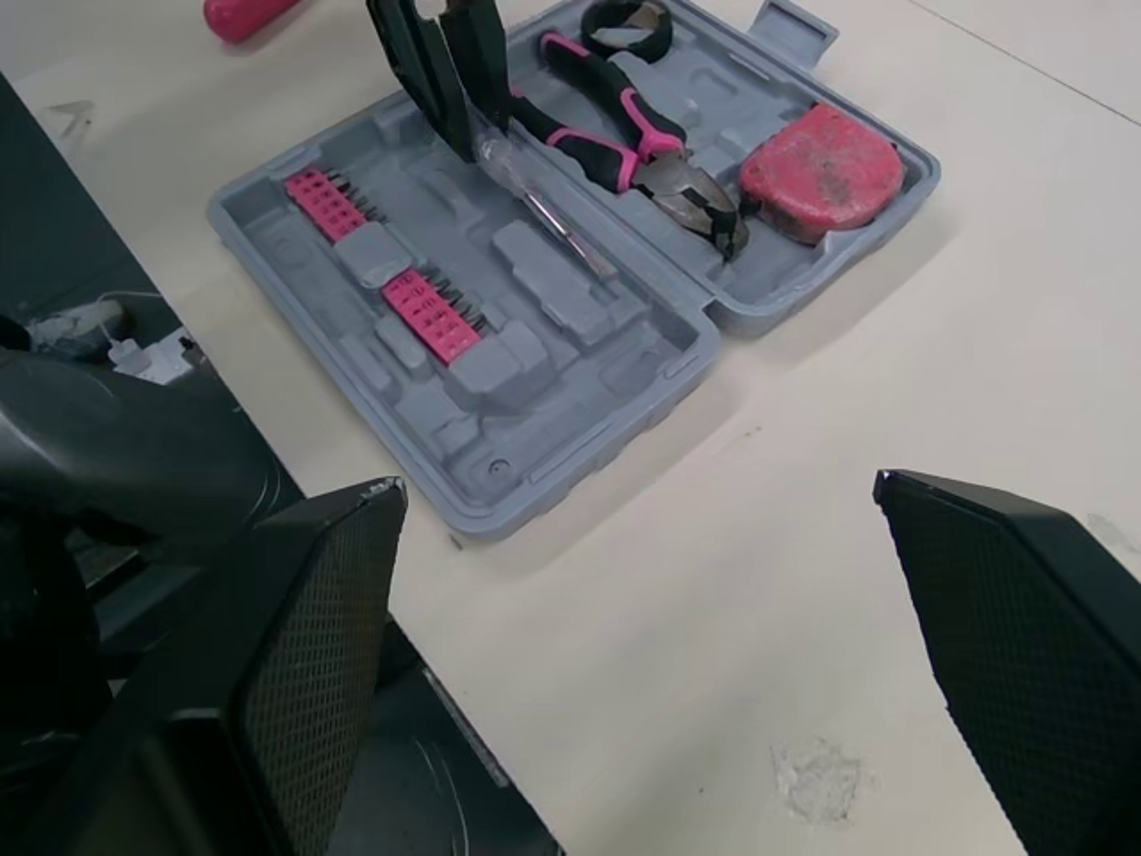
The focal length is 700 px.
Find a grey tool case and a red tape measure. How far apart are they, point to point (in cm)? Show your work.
Grey tool case: pixel (533, 468), depth ≈ 24.0 cm
Red tape measure: pixel (822, 168), depth ≈ 28.7 cm
Offset across the image ≈ 16.8 cm
Depth offset = 28.7 − 24.0 = 4.7 cm
Total distance = √(offset across the image² + depth offset²) = √(16.8² + 4.7²) = 17.4 cm
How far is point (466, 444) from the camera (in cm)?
24.6
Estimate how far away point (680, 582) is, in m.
0.230
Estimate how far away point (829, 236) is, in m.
0.274
